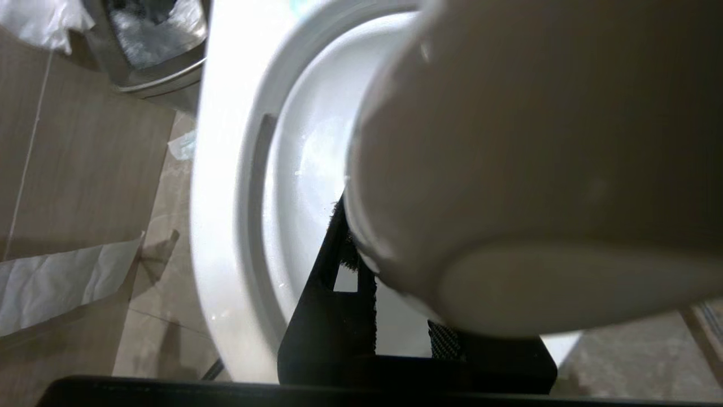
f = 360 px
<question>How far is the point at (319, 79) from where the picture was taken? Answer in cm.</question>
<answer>38.7 centimetres.</answer>
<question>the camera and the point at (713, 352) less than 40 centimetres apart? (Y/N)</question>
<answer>N.</answer>
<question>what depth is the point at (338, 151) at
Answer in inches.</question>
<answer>17.7 inches.</answer>
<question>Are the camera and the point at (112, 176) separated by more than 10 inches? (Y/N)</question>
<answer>Y.</answer>
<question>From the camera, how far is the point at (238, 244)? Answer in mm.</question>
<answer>323 millimetres.</answer>
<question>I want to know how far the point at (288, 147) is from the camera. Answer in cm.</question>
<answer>40.1 centimetres.</answer>
